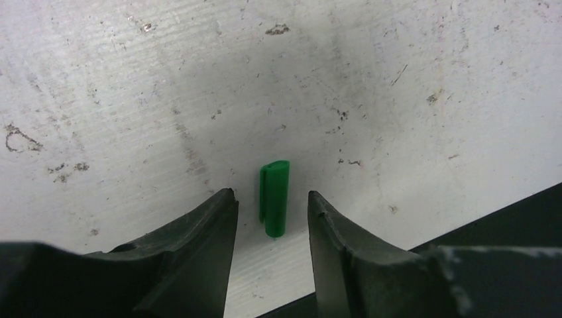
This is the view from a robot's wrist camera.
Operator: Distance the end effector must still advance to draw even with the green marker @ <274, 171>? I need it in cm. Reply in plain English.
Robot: The along-axis distance from the fingertips to the green marker @ <274, 171> works out to 0.9 centimetres.
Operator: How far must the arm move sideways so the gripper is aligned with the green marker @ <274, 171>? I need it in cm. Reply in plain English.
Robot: Lining my fingers up with the green marker @ <274, 171> takes a sideways move of 0.2 centimetres right.
